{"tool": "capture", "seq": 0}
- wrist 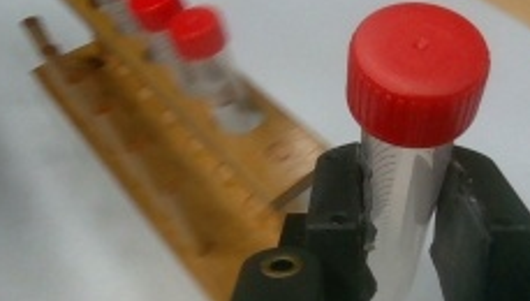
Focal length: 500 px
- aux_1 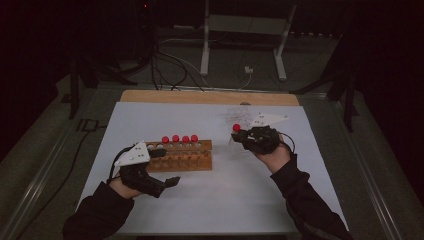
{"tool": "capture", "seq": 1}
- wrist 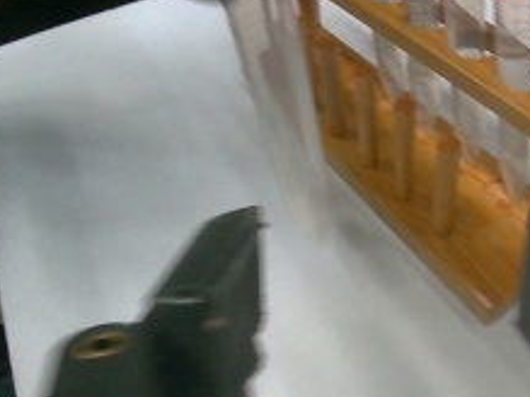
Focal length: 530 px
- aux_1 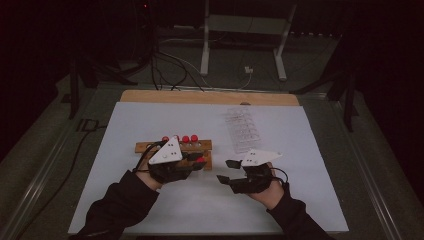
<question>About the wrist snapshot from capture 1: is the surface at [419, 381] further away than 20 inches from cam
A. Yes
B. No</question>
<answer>B</answer>
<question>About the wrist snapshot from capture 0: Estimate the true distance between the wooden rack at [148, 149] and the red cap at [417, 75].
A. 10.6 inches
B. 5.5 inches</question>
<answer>A</answer>
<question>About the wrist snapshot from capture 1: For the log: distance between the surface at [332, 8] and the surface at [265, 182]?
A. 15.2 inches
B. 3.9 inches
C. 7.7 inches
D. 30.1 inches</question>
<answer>C</answer>
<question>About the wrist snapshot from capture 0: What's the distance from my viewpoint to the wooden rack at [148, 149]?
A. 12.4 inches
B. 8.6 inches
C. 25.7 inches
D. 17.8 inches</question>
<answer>A</answer>
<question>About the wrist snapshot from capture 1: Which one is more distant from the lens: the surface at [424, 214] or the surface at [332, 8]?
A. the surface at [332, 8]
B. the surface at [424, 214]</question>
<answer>A</answer>
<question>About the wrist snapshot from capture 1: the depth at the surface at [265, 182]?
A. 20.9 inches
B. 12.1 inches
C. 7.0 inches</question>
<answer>B</answer>
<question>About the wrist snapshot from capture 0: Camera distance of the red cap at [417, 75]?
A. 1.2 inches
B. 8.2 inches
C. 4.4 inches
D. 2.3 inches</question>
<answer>D</answer>
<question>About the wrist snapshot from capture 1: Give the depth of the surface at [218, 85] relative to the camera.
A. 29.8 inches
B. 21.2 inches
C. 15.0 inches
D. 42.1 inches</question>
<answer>C</answer>
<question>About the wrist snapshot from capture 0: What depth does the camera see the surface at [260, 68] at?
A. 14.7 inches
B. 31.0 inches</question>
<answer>A</answer>
